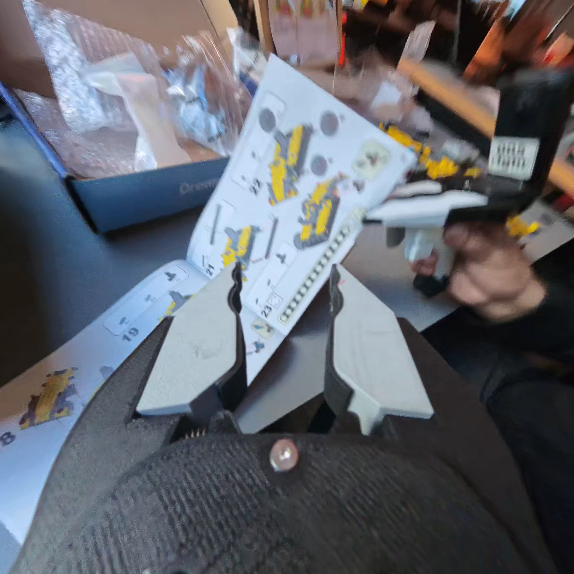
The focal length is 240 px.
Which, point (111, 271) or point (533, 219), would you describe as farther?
point (533, 219)

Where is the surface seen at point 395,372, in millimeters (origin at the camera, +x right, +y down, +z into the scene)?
(32, 25, 71)

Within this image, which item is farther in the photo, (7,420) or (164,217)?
(164,217)

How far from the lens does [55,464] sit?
0.052 meters

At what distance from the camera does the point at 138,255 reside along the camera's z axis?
0.236 metres

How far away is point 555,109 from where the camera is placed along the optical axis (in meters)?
0.178

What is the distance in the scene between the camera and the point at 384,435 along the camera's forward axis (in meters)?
0.061

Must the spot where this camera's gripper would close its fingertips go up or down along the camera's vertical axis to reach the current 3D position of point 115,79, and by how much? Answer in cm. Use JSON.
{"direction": "up", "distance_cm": 17.0}

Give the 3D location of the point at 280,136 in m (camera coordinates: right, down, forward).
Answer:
(-0.005, -0.120, 0.191)

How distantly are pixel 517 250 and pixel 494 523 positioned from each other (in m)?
0.281

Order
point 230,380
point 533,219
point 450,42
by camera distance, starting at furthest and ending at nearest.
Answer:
point 450,42 → point 533,219 → point 230,380

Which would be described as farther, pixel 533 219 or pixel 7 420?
pixel 533 219

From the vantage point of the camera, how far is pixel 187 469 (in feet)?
0.156

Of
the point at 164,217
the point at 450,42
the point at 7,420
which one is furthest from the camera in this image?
the point at 450,42

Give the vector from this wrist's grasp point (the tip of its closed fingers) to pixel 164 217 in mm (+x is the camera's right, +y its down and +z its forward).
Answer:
(-136, -63, 117)

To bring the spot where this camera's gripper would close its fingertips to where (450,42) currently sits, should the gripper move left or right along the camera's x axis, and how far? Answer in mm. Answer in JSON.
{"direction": "right", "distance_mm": 1788}

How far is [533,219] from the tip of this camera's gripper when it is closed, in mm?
708

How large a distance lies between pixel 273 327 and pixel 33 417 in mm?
170

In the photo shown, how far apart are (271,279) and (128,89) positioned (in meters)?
0.216

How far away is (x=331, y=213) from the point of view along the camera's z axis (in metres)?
0.198

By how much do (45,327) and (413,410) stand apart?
9.69 inches

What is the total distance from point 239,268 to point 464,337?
44.7cm

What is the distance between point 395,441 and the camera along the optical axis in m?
0.056

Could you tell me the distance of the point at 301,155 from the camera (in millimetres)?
191

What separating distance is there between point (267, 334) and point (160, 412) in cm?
15.4

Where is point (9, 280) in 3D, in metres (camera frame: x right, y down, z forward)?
(-0.222, -0.005, 0.192)

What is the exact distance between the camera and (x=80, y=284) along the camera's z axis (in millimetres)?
206
